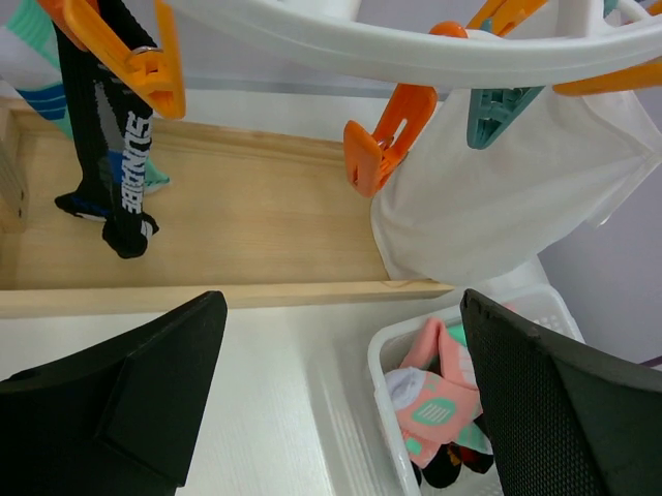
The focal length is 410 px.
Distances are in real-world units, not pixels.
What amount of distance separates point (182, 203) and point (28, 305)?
0.20 metres

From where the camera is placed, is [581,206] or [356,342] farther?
[356,342]

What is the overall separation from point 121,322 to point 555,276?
74.7 cm

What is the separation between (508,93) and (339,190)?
477 millimetres

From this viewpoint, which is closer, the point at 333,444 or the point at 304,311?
the point at 333,444

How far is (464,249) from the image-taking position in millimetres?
481

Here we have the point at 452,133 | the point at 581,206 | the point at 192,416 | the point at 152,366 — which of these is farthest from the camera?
the point at 452,133

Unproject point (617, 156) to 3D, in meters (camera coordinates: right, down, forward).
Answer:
(0.233, -0.077, 0.332)

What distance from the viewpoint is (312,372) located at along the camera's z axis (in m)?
0.51

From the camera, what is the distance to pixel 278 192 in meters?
0.59

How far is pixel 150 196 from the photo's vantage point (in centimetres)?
50.9

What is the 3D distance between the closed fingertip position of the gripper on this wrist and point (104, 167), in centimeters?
23.4

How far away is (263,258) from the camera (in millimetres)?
539

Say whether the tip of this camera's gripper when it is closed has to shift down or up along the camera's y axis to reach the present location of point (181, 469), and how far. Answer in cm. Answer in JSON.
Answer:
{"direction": "down", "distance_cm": 4.3}

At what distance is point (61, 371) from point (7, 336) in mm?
432

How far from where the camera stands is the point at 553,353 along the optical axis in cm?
8.7

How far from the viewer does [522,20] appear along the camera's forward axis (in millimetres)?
185

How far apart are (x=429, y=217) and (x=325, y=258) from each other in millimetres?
156

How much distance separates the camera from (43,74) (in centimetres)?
34.3

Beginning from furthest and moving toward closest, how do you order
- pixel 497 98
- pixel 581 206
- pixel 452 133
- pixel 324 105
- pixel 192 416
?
1. pixel 324 105
2. pixel 452 133
3. pixel 581 206
4. pixel 497 98
5. pixel 192 416

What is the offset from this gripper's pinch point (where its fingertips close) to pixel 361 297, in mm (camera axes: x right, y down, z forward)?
(33, 46, 394)

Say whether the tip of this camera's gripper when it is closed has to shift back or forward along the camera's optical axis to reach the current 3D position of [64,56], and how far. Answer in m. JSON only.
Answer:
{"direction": "forward", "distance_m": 0.062}

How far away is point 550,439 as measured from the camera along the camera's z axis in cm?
8.4

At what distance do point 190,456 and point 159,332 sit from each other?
0.04m

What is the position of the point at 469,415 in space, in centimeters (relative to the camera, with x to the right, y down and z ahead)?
(15.8, 19.9, 47.7)

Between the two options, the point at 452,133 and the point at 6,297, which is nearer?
the point at 6,297

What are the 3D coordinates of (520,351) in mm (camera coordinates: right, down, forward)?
(45, 25, 99)
